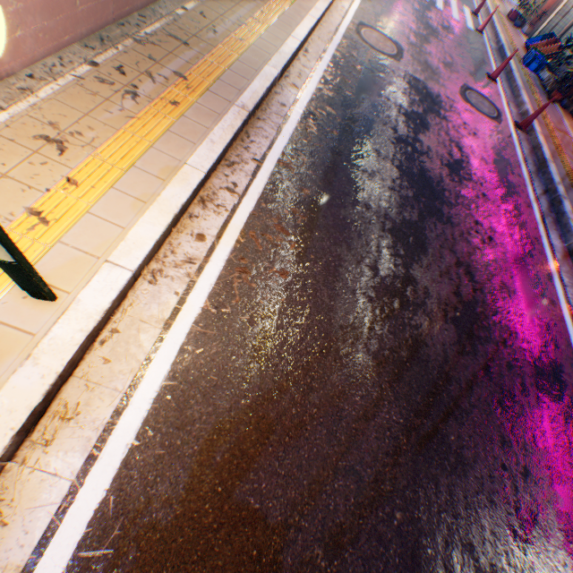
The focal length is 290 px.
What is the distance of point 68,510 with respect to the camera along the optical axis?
175 centimetres

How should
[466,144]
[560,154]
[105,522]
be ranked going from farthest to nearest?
1. [560,154]
2. [466,144]
3. [105,522]

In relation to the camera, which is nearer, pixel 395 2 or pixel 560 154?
pixel 560 154

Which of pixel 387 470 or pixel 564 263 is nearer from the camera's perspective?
pixel 387 470

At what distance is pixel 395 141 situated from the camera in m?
5.25

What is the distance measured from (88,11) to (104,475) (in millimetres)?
4632

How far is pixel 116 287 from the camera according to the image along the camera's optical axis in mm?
2230

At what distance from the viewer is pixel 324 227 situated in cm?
361

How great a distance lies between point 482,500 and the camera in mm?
2676

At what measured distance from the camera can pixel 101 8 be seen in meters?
3.35

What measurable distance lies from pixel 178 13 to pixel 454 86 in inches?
282

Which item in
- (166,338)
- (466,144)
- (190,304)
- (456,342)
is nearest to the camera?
(166,338)

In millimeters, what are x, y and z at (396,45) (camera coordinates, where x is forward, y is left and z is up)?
(7652, -2929, 6445)

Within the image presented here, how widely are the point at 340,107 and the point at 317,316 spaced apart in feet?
13.6

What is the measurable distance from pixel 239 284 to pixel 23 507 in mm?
2063

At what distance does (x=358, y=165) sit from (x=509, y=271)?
2.95m

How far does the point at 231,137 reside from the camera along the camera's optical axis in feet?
11.4

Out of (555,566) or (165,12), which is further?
(165,12)

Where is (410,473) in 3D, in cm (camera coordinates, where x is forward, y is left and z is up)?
(257, -111, -167)

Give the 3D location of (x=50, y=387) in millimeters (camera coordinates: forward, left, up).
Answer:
(1827, 1505, -642)

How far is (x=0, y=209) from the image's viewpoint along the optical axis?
7.23 feet

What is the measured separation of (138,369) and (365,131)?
16.7ft

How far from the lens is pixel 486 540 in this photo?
252 centimetres
